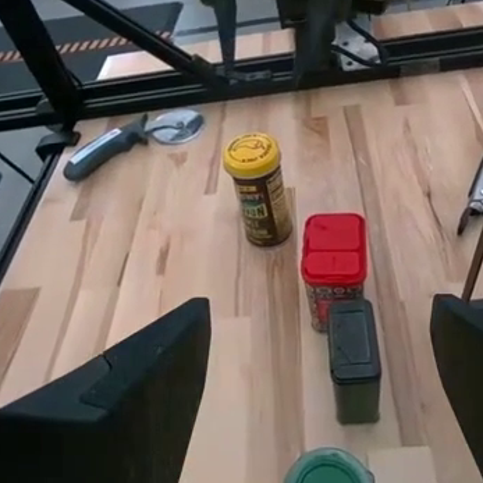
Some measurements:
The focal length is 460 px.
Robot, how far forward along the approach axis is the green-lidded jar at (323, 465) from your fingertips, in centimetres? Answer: 7.5
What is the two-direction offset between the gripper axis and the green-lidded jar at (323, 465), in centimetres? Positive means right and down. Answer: [1.0, 12.9]
